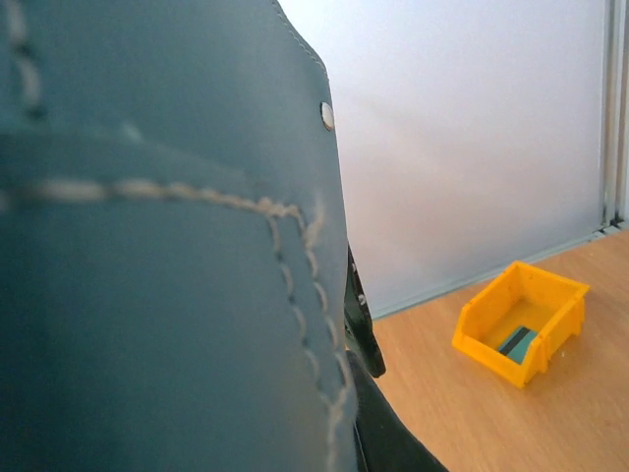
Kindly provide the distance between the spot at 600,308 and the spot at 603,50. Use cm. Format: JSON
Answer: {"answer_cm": 42.4}
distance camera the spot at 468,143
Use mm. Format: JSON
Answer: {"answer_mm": 683}
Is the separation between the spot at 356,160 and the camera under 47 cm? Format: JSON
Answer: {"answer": false}
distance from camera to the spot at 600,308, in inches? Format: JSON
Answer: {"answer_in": 24.1}
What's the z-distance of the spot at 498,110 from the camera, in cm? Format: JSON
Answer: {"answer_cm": 66.3}
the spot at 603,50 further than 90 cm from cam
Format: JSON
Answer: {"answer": false}
